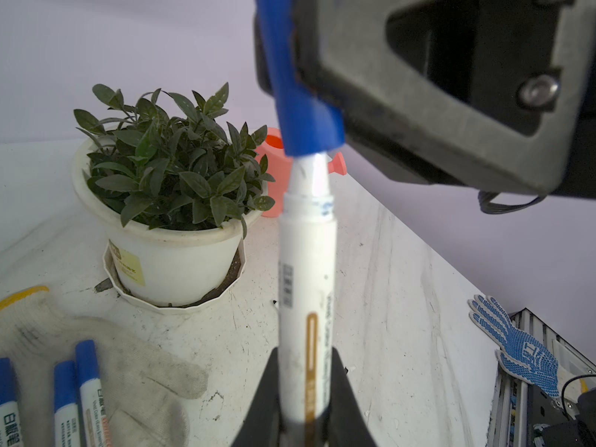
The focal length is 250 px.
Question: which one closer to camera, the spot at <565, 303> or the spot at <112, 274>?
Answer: the spot at <112, 274>

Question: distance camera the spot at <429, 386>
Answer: 35.4 centimetres

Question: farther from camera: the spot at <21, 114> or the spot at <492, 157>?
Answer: the spot at <21, 114>

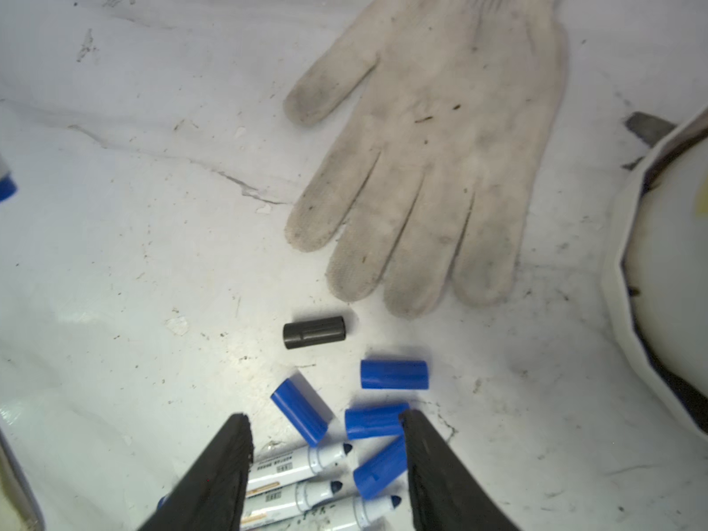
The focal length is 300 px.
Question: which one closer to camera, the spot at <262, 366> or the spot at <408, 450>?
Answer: the spot at <408, 450>

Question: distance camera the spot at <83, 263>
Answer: 20.6 centimetres

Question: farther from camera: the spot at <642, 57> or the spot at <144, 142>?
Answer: the spot at <144, 142>

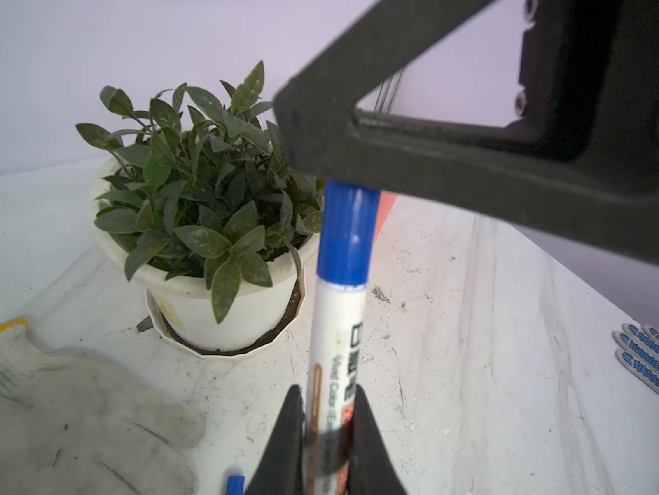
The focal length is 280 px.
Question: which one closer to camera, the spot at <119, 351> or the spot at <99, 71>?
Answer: the spot at <119, 351>

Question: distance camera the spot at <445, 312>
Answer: 37.2 centimetres

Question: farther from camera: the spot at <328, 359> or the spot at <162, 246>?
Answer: the spot at <162, 246>

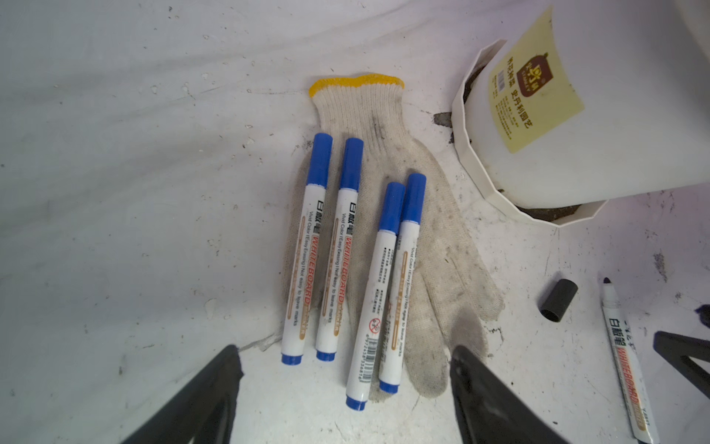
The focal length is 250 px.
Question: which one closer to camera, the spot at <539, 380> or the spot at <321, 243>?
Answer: the spot at <321, 243>

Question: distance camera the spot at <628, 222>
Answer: 24.9 centimetres

